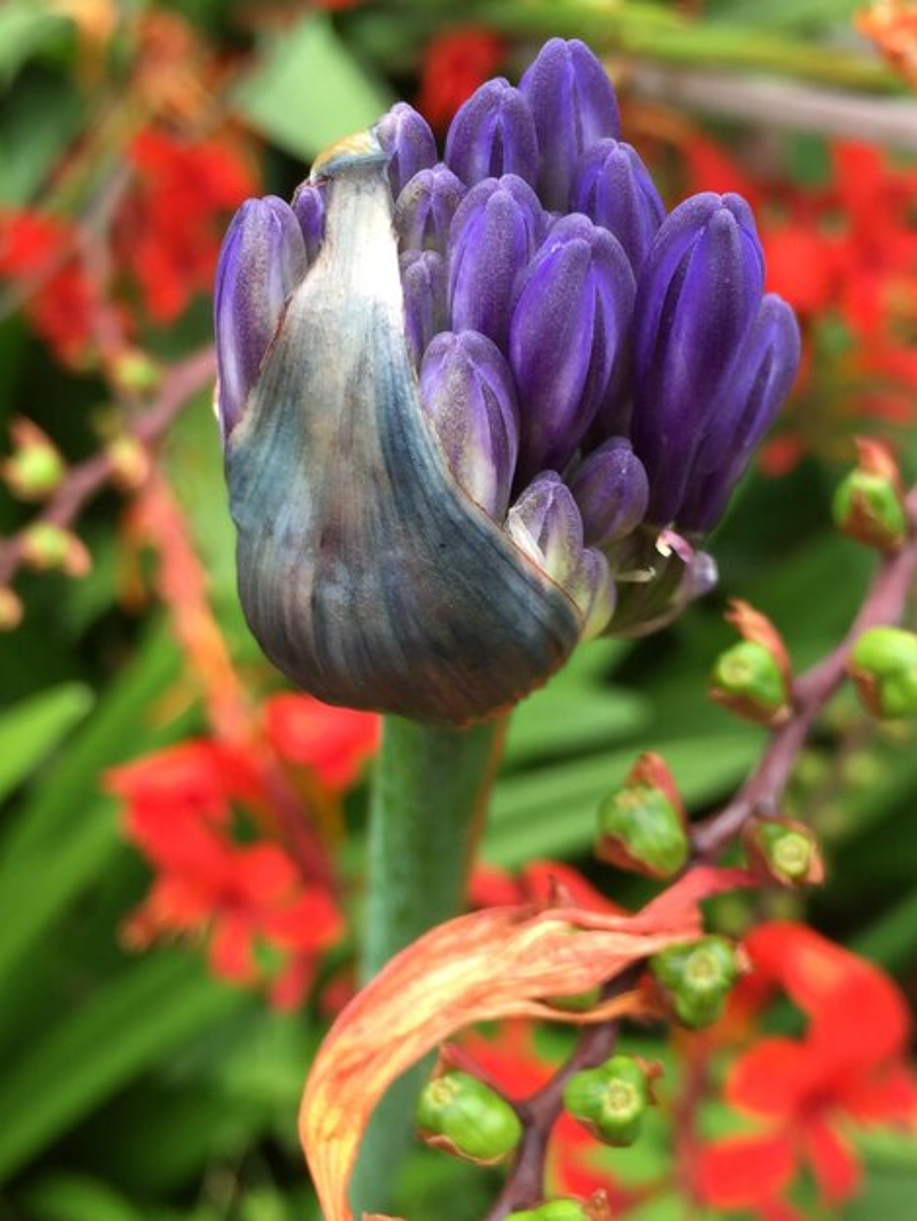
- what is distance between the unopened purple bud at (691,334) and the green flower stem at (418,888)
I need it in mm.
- It's about 62 millimeters.
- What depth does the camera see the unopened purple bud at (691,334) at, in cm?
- Its depth is about 19.5 centimeters.
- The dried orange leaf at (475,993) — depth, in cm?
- Depth: 20.7 centimeters.
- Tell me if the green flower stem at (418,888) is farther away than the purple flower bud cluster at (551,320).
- Yes
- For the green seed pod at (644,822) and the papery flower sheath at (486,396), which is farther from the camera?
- The more distant is the green seed pod.
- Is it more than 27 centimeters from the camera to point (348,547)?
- No
